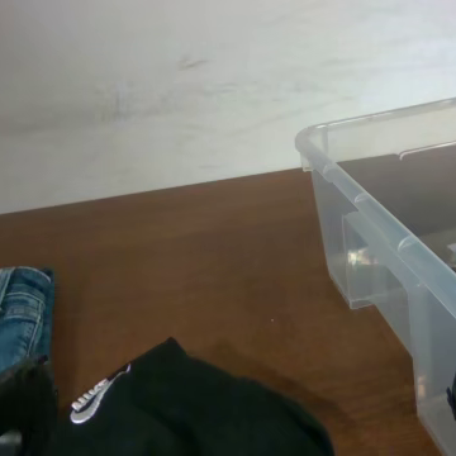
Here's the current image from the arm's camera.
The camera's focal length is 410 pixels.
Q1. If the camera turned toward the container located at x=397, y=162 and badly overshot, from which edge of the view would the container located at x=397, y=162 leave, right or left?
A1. left

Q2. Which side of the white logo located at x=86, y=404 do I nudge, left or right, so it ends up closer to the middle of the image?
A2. left

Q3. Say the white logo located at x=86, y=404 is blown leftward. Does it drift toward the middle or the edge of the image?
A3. the edge

